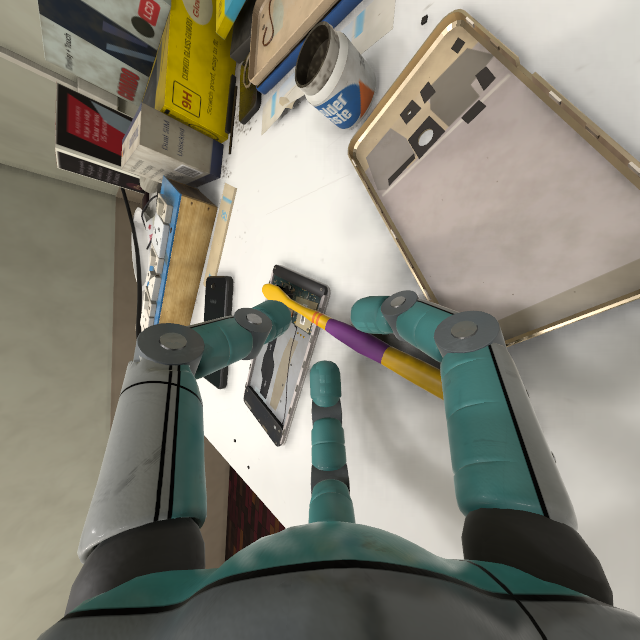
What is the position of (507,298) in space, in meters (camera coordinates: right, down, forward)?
(0.080, -0.009, 0.106)

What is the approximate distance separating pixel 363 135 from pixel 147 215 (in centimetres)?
65.9

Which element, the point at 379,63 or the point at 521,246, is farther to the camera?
the point at 379,63

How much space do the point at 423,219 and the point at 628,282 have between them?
0.080m

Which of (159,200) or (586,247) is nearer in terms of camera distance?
(586,247)

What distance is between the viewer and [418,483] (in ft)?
0.439

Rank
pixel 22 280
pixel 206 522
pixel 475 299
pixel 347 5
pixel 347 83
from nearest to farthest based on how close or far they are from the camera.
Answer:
pixel 475 299 < pixel 347 83 < pixel 347 5 < pixel 22 280 < pixel 206 522

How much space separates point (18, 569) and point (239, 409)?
2046mm

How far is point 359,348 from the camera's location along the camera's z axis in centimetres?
14.3

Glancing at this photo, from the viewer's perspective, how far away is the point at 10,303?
1146 millimetres

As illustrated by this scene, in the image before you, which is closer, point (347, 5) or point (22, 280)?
point (347, 5)

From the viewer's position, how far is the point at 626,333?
0.275 ft

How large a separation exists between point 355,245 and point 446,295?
69 mm

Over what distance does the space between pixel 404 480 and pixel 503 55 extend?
209 mm

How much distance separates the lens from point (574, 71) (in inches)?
3.68

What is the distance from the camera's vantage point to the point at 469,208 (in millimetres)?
117

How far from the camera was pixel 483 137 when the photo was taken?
113 mm

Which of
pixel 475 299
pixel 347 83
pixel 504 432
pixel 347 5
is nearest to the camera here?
pixel 504 432

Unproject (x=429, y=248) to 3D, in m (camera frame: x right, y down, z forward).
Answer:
(0.057, -0.038, 0.130)

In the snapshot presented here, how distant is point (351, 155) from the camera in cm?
16.4

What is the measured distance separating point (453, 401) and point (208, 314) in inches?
12.67

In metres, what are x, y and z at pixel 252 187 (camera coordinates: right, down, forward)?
(-0.073, -0.142, 0.266)

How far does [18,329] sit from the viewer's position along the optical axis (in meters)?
1.169
